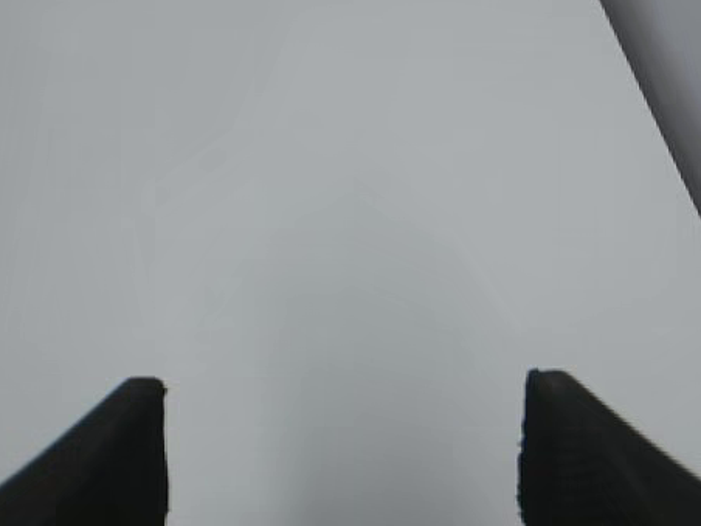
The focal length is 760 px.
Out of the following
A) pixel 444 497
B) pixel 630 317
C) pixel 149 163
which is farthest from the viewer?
pixel 149 163

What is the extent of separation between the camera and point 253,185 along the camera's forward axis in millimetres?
456

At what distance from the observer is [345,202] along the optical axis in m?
0.45

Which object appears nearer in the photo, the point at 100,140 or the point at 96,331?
the point at 96,331

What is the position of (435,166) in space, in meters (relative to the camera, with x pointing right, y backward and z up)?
(0.052, -0.470, 0.059)

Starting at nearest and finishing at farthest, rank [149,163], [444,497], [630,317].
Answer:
[444,497] → [630,317] → [149,163]

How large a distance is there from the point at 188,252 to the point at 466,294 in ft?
0.51

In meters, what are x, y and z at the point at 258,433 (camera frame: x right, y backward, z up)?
(-0.044, -0.367, -0.082)

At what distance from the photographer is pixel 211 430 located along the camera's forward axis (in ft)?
1.20

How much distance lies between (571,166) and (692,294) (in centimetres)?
10.7

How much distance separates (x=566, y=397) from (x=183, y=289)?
12.92 inches

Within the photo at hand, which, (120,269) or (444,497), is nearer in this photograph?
(444,497)

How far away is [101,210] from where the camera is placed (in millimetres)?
441

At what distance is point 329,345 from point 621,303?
16.2 centimetres

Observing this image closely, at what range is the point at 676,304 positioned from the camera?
418 mm

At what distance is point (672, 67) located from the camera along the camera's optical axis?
518 mm

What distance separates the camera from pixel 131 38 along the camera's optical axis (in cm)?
52.7

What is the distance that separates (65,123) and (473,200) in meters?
0.26

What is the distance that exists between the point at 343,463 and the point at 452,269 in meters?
0.13

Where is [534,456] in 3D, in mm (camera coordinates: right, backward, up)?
(27, -113, -29)

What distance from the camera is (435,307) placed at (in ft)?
1.35

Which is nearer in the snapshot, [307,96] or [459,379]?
[459,379]

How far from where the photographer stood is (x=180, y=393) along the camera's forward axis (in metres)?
0.38
